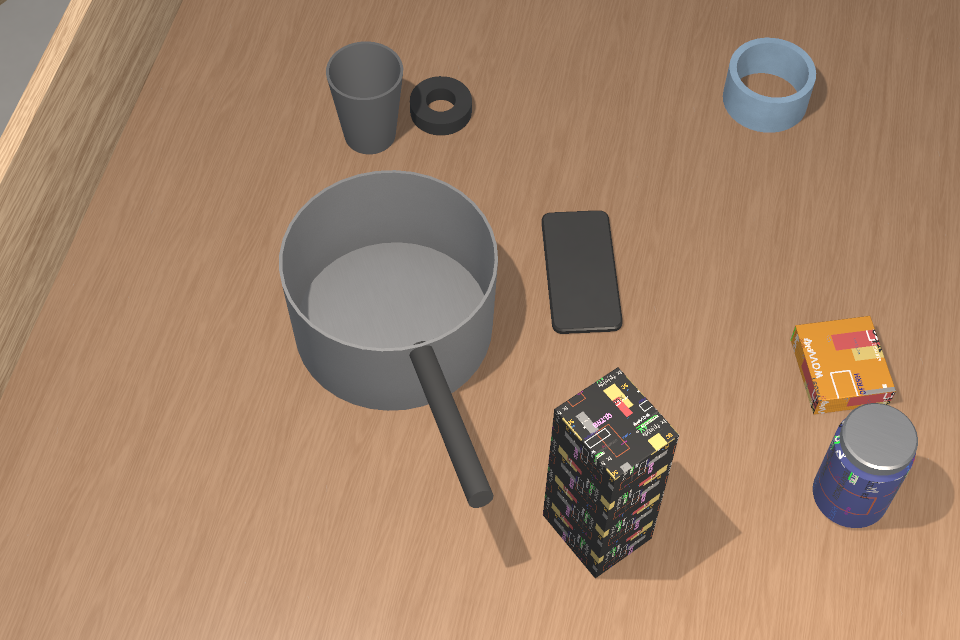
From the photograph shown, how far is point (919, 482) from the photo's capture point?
136.6cm

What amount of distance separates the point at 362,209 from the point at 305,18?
32.8cm

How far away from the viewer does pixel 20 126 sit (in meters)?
1.35

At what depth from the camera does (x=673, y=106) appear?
160.1cm

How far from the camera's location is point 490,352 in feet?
4.71

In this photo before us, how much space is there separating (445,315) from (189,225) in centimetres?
28.4

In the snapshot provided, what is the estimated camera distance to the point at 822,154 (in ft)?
5.14

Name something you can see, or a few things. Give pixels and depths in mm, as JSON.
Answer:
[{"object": "phone", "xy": [581, 272], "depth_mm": 1476}, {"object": "jar", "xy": [865, 465], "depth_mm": 1243}]

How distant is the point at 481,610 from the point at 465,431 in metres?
0.17

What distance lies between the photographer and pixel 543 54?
163.8 centimetres

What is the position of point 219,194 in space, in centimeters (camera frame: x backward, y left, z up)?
(-153.3, 26.9, 13.0)

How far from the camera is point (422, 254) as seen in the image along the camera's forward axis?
1.49m

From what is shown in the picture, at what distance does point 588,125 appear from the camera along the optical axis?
62.43 inches

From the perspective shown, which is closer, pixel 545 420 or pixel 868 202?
pixel 545 420

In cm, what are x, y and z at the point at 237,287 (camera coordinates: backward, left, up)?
(-147.2, 24.1, 3.2)

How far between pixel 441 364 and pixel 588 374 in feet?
0.52

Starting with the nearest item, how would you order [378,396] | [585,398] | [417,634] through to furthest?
[585,398], [417,634], [378,396]

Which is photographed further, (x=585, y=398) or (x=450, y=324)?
(x=450, y=324)
